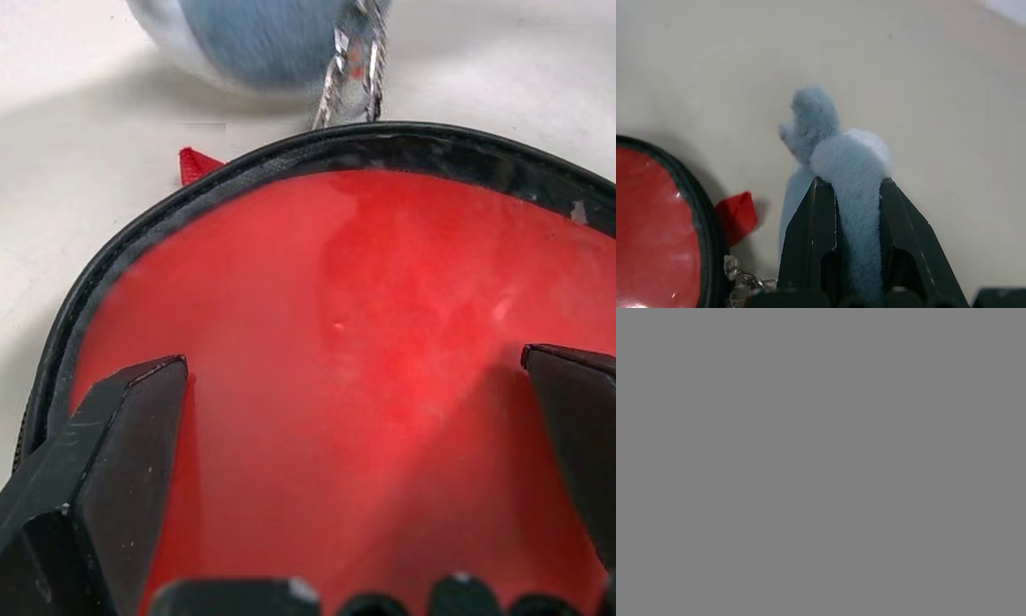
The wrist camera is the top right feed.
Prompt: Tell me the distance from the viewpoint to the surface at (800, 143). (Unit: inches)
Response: I'd say 3.7 in.

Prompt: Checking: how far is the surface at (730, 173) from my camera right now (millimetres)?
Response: The surface at (730, 173) sits about 158 mm away.

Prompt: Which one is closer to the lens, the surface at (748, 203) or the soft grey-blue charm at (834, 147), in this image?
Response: the soft grey-blue charm at (834, 147)

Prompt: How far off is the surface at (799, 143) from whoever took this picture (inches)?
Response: 3.7 in from the camera.

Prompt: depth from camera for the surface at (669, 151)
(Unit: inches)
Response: Depth: 6.3 in.

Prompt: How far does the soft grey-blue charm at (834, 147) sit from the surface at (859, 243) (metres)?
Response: 0.030 m or so.

